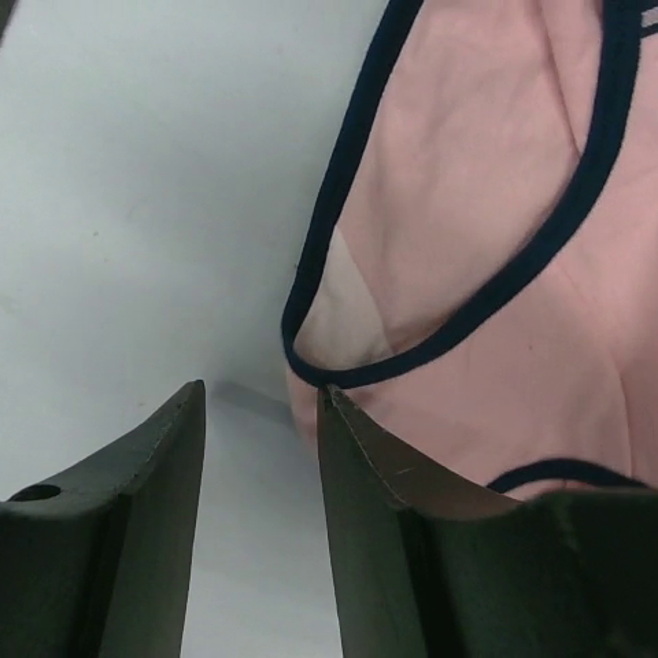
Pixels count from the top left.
**Question:** I need to line up with the navy edging located at (609, 126). How far sideways?
**Answer:** Right by 96mm.

**Question:** How much farther forward along the gripper's pointing direction is the navy edging located at (609, 126) than the fingertips?
**Answer:** ~51mm.

